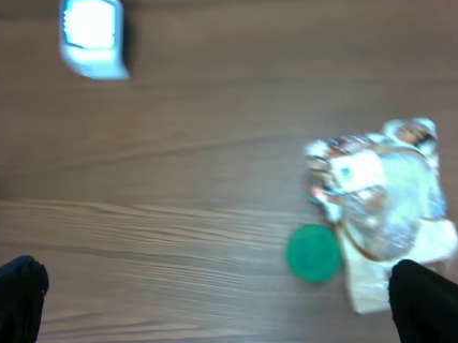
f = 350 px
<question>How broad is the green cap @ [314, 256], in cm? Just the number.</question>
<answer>6.1</answer>
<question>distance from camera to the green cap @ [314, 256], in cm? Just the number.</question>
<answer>40.3</answer>
